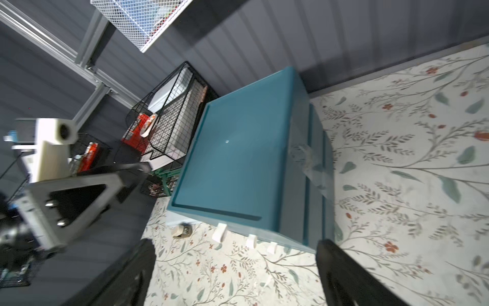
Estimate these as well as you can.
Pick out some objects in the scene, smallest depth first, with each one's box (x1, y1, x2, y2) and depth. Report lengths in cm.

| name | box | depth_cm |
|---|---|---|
| teal plastic box | [168, 67, 334, 252] | 20.0 |
| tape roll | [212, 223, 227, 243] | 22.3 |
| white wire basket | [90, 0, 193, 53] | 32.3 |
| tape roll | [171, 224, 184, 237] | 51.0 |
| black wire basket | [114, 62, 218, 165] | 52.8 |
| green plastic object | [153, 168, 181, 196] | 62.1 |
| red package | [121, 113, 150, 153] | 72.6 |

